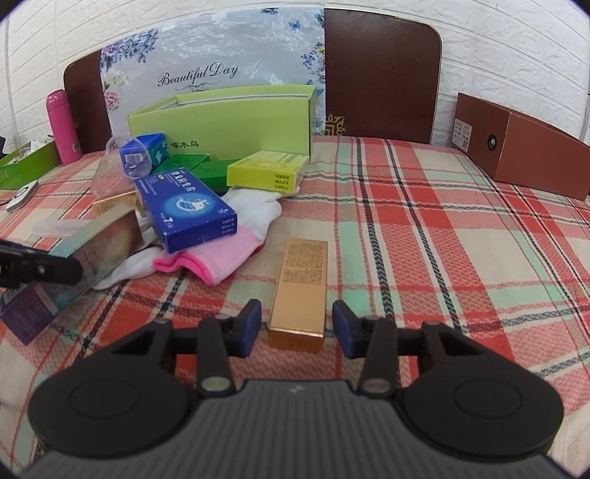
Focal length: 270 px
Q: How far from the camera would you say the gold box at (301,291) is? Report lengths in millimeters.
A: 147
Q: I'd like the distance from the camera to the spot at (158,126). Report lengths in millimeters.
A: 341
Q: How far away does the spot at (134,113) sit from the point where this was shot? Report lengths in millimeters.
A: 347
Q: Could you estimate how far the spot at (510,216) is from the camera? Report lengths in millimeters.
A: 269
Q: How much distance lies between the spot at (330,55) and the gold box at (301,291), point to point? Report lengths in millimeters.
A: 433
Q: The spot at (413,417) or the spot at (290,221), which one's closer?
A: spot at (413,417)
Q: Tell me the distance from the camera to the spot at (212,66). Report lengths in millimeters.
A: 421
